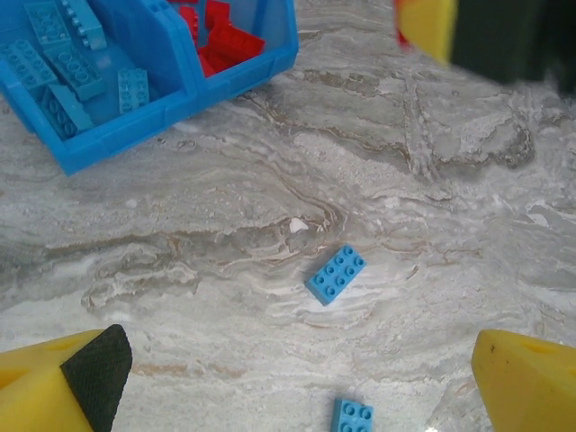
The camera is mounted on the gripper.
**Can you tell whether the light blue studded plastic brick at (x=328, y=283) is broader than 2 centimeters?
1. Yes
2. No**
1

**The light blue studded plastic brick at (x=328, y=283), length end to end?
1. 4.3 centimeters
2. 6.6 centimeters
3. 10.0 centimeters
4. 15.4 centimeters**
2

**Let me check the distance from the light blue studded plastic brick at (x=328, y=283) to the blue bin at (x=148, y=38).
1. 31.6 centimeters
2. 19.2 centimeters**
1

